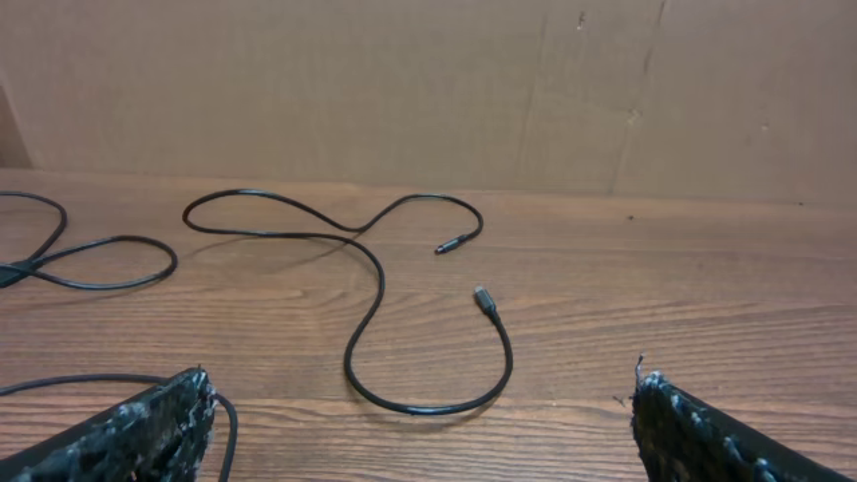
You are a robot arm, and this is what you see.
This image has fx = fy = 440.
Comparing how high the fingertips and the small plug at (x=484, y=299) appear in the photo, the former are lower.
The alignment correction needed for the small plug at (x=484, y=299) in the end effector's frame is 49 mm right and 147 mm down.
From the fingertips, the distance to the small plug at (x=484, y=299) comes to 303 mm.
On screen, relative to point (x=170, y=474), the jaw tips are higher.
